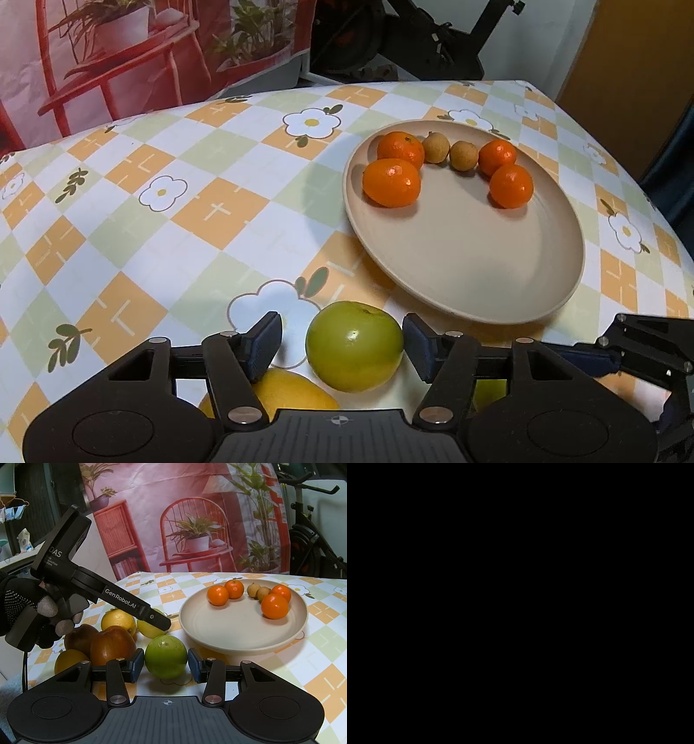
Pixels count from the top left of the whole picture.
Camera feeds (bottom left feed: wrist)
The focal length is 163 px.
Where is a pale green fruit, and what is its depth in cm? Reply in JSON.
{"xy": [150, 630], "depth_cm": 24.1}
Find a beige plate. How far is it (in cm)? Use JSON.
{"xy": [228, 632], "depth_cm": 20.9}
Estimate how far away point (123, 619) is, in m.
0.237
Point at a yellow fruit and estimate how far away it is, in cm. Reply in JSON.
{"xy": [69, 661], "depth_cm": 17.0}
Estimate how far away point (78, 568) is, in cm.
14.1
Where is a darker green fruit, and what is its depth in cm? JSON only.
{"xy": [166, 657], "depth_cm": 12.6}
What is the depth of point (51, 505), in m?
0.943
